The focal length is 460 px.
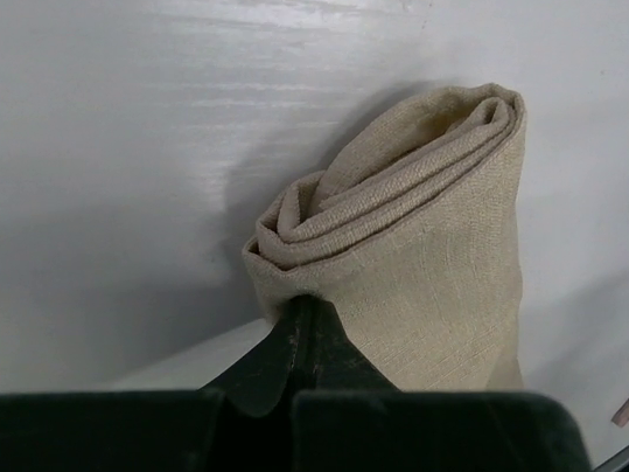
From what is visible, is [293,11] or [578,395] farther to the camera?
[578,395]

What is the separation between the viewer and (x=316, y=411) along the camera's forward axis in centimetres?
3.3

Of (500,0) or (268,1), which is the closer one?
(268,1)

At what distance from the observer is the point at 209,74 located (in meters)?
0.113

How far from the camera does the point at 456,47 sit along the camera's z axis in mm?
146

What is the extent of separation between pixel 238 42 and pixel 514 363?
0.194 m

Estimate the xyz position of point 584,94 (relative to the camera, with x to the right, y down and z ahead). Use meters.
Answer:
(0.112, -0.059, 0.187)

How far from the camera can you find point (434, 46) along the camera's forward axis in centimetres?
14.2

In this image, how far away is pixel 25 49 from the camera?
3.72 inches

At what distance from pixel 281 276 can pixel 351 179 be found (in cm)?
3.6

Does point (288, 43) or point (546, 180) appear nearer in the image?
point (288, 43)

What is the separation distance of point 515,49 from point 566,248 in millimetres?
117

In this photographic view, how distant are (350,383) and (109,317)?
0.077 m

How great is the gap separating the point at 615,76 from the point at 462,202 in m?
0.120

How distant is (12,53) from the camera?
0.307 ft

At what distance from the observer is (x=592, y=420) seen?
35.9cm

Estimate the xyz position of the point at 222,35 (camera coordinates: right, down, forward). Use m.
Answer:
(-0.022, -0.048, 0.111)

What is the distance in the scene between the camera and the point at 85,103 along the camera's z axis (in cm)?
10.3

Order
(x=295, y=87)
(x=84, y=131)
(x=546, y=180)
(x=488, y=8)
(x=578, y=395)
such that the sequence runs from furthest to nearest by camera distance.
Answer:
1. (x=578, y=395)
2. (x=546, y=180)
3. (x=488, y=8)
4. (x=295, y=87)
5. (x=84, y=131)

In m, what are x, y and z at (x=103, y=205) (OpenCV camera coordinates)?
(-0.051, -0.007, 0.113)

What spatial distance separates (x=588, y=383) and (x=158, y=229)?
33.5 cm

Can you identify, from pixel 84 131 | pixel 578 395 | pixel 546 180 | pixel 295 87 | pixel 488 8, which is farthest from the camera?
pixel 578 395

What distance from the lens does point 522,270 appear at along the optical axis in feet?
0.712
